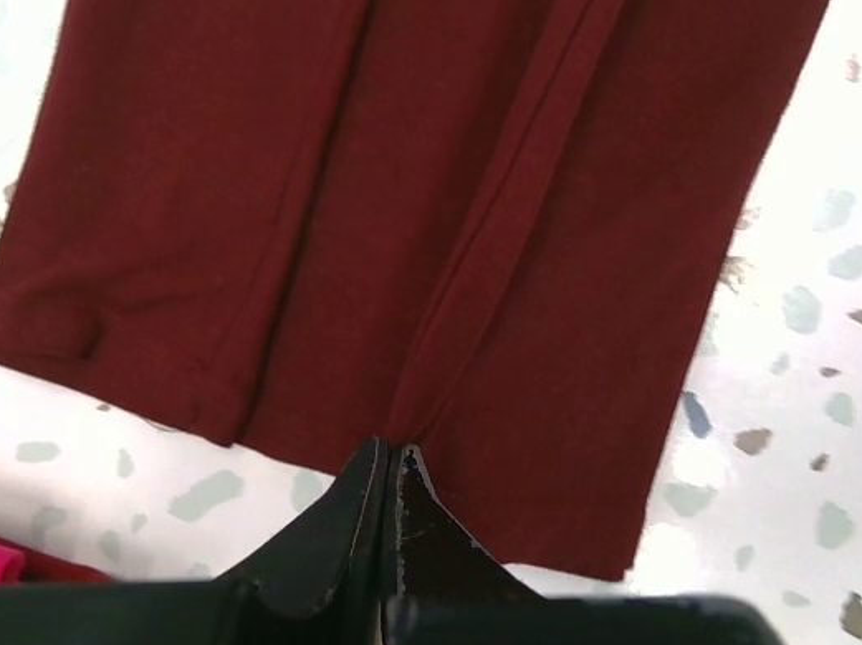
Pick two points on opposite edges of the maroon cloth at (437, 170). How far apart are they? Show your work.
Actual size ≈ 23.7 cm
Opposite edges: (61, 37), (717, 269)
Apparent size = sqrt((717 - 61)^2 + (269 - 37)^2) = 696 px
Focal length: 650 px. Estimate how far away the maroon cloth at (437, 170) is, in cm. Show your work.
Distance = focal length * actual size / apparent size = 650 * 23.7 / 696 = 22.1 cm
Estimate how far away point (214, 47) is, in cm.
22.1
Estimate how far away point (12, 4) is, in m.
0.24
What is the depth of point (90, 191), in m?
0.23
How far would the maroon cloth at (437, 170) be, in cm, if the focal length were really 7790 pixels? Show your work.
Distance = focal length * actual size / apparent size = 7790 * 23.7 / 696 = 265.3 cm
